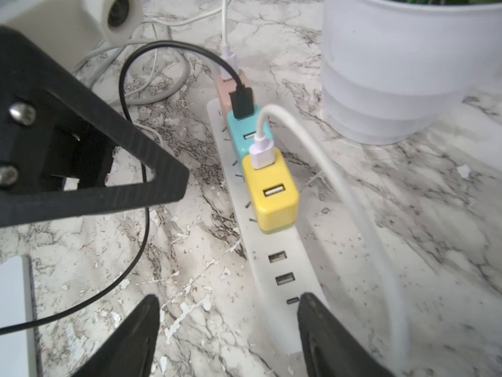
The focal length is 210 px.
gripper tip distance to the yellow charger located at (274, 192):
6 centimetres
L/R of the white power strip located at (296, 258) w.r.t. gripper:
Right
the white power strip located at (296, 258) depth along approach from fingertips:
5 centimetres
